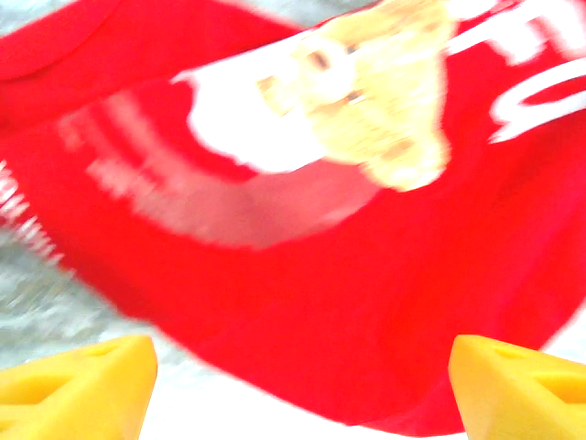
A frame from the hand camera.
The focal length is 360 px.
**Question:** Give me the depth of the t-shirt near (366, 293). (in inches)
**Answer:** Depth: 8.8 inches.

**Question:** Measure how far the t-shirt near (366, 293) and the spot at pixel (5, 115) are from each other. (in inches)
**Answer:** Estimated: 9.3 inches.

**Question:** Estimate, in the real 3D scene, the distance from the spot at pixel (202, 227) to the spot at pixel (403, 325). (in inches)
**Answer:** Approximately 5.4 inches.

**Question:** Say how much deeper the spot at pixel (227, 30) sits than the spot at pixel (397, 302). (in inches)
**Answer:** The gap is 1.9 inches.

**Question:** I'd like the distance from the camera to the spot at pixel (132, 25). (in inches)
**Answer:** Maybe 9.9 inches.

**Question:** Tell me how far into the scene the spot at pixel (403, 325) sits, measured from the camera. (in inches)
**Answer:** The depth is 8.8 inches.

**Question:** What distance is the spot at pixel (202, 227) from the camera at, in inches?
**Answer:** 8.2 inches.

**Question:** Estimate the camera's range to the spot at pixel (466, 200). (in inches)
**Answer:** Estimated at 8.6 inches.

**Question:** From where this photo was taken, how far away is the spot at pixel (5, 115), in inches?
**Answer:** That's 8.0 inches.

